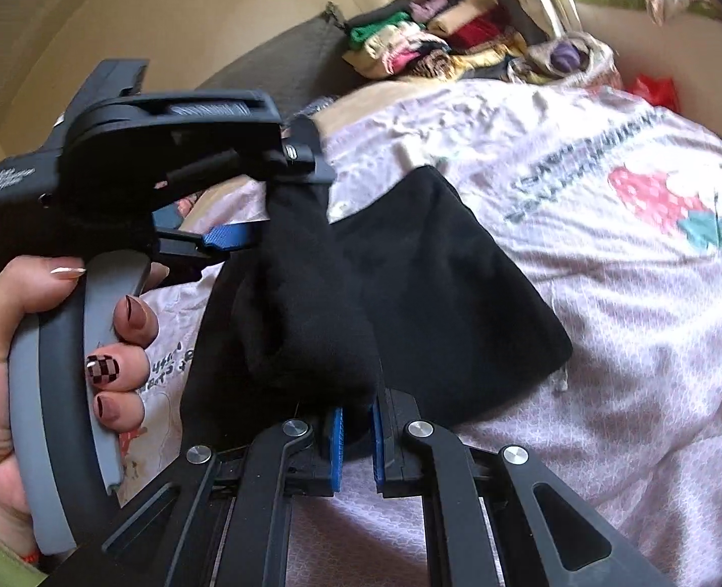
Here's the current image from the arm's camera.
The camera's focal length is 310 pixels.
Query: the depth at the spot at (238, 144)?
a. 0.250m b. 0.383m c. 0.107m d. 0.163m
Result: c
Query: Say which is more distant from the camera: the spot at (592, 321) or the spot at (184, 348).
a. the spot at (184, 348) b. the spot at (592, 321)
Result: a
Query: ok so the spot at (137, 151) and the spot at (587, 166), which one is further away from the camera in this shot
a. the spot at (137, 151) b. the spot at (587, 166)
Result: b
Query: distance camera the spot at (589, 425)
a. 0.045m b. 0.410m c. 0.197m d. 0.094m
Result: d
